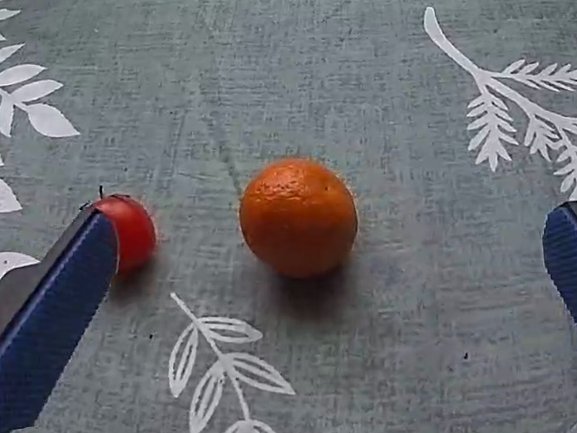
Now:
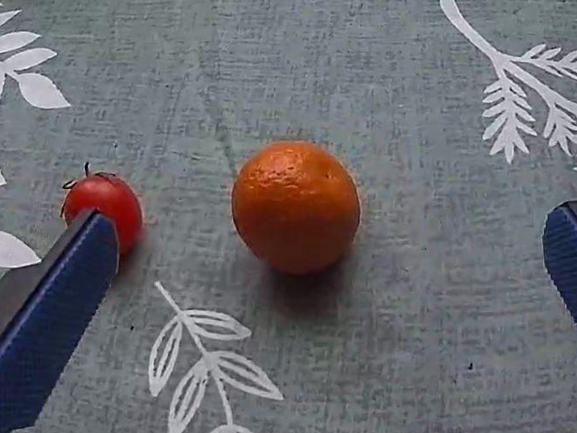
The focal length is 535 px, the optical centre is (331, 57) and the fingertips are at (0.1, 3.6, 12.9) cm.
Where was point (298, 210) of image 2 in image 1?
[301, 220]
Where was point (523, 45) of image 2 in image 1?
[504, 61]
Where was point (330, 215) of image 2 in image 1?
[330, 224]
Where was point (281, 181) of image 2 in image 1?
[285, 194]
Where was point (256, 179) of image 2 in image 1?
[261, 193]
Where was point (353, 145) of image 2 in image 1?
[347, 161]
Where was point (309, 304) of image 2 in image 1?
[314, 306]
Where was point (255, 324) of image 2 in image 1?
[265, 327]
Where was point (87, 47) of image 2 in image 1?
[91, 78]
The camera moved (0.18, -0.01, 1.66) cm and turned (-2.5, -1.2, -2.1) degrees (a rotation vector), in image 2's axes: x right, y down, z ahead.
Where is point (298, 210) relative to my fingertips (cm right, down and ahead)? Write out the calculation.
Same point in image 1: (301, 220)
Lens distortion: small
Without the rotation = (301, 220) rotated by (2.5, 1.2, 2.1) degrees = (307, 194)
Disparity in y = 194 - 210 = -16 px
Pixels from centre = 194 - 57 = 137 px
Depth = (focal length × move down - pixels from centre × move ahead) / disparity = (535 × (-0.01) - 137 × 1.66) / (-16) = (-5.35 - 227.42) / (-16) = -232.77 / (-16) = 14.5 cm
Right of the camera ≈ -0.9 cm
Down from the camera ≈ 4.3 cm
From the fingertips = (right, down, depth) - fingertips = (-0.9, 4.3, 14.5) - (0.1, 3.6, 12.9) = (-1.0, 0.7, 1.6) cm
Between the fingers? maybe
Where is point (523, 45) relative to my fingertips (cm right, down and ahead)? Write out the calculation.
Same point in image 1: (504, 61)
Lens distortion: small
Without the rotation = (504, 61) rotated by (2.5, 1.2, 2.1) degrees = (517, 44)
Disparity in x = 517 - 523 = -6 px, too small to triangulate
Depth ≈ 23.2 cm
Right of the camera ≈ 8.8 cm
Down from the camera ≈ -0.5 cm
From the fingertips = (right, down, depth) - fingertips = (8.8, -0.5, 23.2) - (0.1, 3.6, 12.9) = (8.7, -4.1, 10.3) cm
Between the fingers? no
